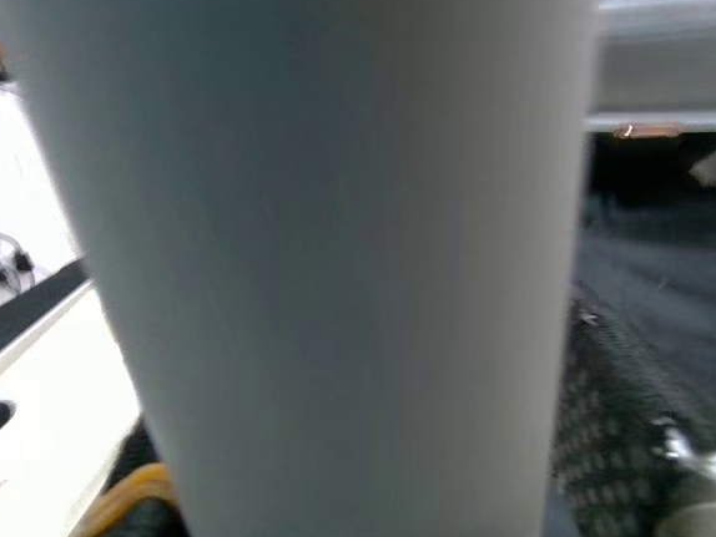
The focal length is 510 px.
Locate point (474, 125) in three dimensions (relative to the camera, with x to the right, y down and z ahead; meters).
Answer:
(0.011, -0.014, 0.048)

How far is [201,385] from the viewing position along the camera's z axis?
0.198 feet

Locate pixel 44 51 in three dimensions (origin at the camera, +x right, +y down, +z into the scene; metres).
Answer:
(-0.030, -0.021, 0.048)

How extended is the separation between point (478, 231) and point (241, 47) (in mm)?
29

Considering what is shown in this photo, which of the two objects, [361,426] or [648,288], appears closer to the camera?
[361,426]

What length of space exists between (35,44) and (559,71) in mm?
50

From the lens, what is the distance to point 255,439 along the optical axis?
63 mm

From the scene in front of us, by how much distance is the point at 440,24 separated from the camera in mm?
45

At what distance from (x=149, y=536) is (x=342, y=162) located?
5.1 centimetres

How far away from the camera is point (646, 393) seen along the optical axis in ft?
0.205

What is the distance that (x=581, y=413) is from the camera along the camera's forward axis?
0.222ft

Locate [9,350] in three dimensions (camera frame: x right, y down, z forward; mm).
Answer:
(-261, 62, 380)

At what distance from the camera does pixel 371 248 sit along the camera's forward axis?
5.2cm

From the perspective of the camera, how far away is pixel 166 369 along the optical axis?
6.1cm

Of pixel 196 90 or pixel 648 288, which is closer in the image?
pixel 196 90

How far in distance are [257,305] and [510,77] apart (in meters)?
0.034

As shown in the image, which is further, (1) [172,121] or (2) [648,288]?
(2) [648,288]

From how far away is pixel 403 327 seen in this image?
0.181 ft

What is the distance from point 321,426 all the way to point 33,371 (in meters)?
0.413

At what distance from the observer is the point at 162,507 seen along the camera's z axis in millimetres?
66

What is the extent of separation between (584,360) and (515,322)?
18mm
